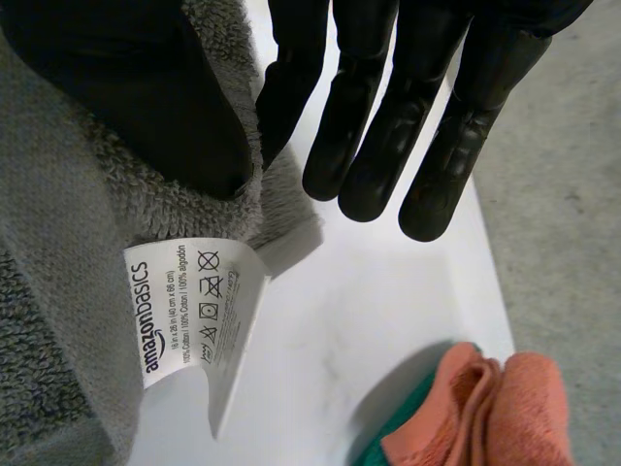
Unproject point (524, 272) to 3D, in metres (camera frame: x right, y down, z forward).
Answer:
(0.291, 0.057, 0.509)

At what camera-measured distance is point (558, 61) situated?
0.427 meters

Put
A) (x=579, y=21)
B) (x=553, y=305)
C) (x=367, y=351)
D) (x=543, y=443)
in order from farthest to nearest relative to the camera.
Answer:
(x=553, y=305), (x=579, y=21), (x=367, y=351), (x=543, y=443)

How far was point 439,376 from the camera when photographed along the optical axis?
236mm

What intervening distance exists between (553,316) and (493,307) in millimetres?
89

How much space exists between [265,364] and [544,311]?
1.542 feet

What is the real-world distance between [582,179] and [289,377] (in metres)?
0.436

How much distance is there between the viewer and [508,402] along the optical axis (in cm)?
21.7

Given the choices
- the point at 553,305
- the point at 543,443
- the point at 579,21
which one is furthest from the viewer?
the point at 553,305

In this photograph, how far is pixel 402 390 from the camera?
273 millimetres

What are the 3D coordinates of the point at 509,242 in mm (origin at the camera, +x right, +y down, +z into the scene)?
(272, 17, 510)

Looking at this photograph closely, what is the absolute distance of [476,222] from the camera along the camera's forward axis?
19.53 inches

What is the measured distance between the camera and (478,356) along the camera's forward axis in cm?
31.0

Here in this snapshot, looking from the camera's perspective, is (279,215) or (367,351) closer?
(279,215)

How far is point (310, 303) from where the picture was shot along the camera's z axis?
21.5cm

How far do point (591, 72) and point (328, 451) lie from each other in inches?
18.37

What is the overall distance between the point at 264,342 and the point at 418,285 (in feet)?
0.588

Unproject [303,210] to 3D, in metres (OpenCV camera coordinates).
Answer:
(-0.002, -0.011, 0.223)

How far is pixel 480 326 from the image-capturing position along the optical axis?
0.436 meters

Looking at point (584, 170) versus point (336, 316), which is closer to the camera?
point (336, 316)

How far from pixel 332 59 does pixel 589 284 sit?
0.429 m

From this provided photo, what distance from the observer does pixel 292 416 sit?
0.629 feet

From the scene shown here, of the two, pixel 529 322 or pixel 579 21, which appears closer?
pixel 579 21
